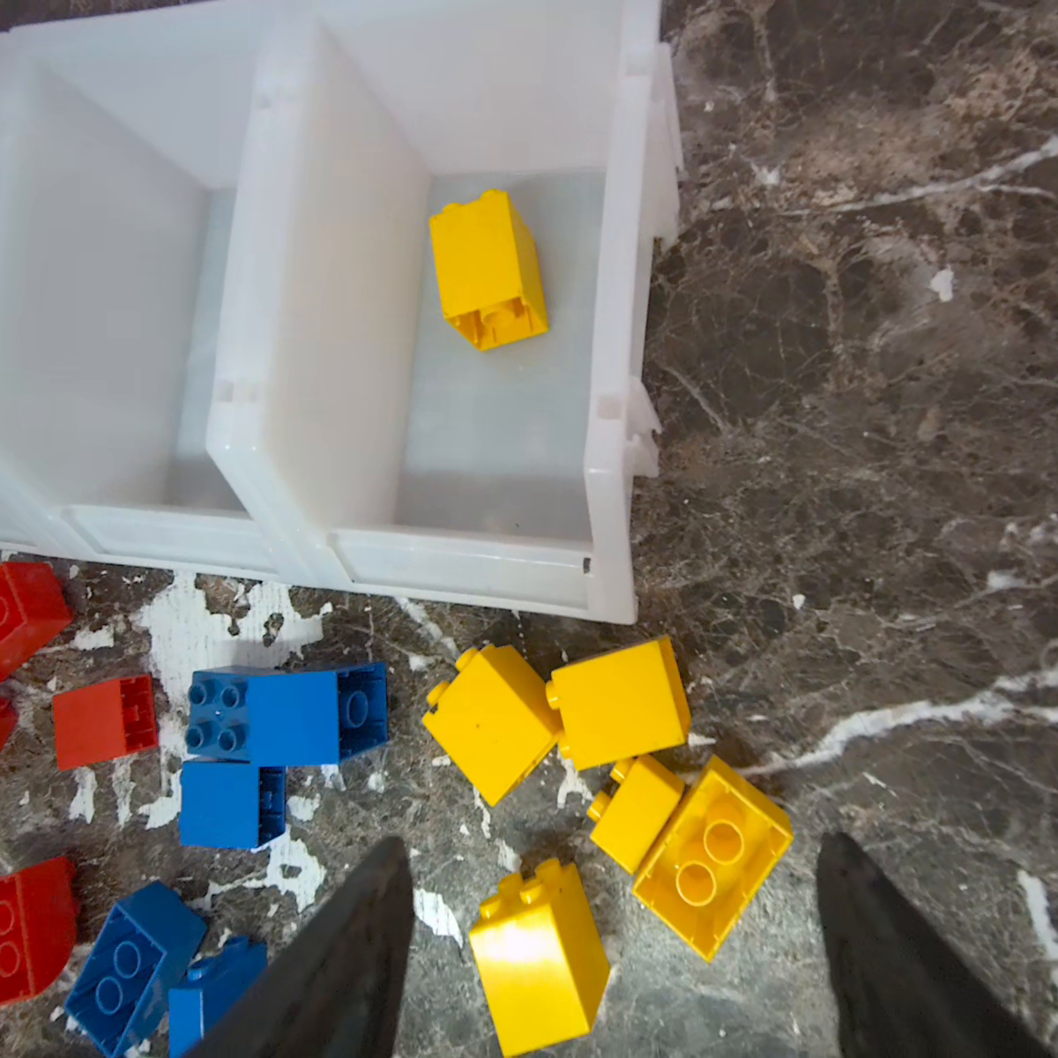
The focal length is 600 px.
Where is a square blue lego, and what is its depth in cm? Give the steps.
Pixel: (229, 795)
Endpoints: (183, 804), (285, 806)
Apparent size = √((285 - 183)² + (806 - 804)²) = 102 px
True size ≈ 4.0 cm
Distance = focal length × true size / apparent size = 600 × 4.0 / 102 = 23.5 cm
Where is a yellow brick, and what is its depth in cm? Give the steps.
Pixel: (535, 942)
Endpoints: (480, 973), (598, 938)
Apparent size = √((598 - 480)² + (973 - 938)²) = 123 px
True size ≈ 4.2 cm
Distance = focal length × true size / apparent size = 600 × 4.2 / 123 = 20.5 cm
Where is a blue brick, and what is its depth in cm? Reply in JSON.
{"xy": [271, 718], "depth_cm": 22.4}
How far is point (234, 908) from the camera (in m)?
0.257
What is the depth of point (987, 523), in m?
0.206
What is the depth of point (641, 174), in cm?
16.0
